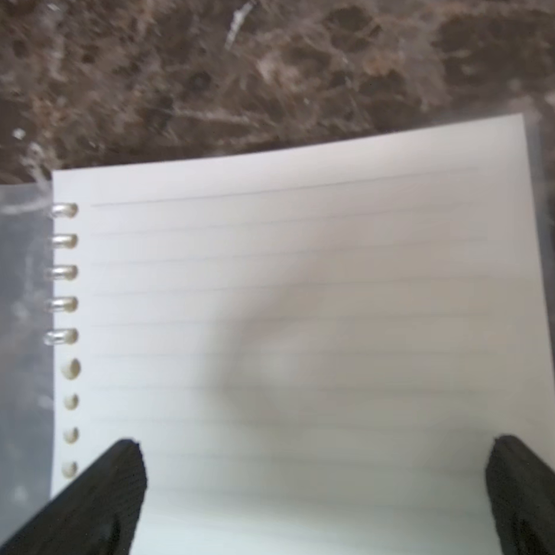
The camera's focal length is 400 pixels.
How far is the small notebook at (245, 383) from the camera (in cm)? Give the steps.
Physical span ≈ 15.7 cm
Edge pixels: (59, 406), (550, 346)
Apparent span = √((550 − 59)² + (406 − 346)²) = 495 px
Distance = focal length × physical span / apparent span = 400 × 15.7 / 495 = 12.7 cm
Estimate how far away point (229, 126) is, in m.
0.136
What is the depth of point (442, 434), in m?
0.106
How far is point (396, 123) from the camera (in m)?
0.121
